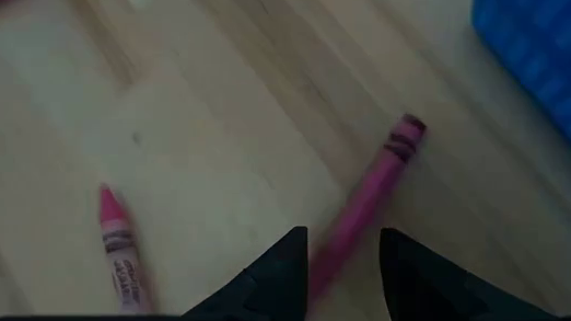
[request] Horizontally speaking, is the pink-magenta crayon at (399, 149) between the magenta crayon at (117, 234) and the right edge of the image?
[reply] yes
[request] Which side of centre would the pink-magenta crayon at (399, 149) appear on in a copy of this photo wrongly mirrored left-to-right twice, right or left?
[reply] right
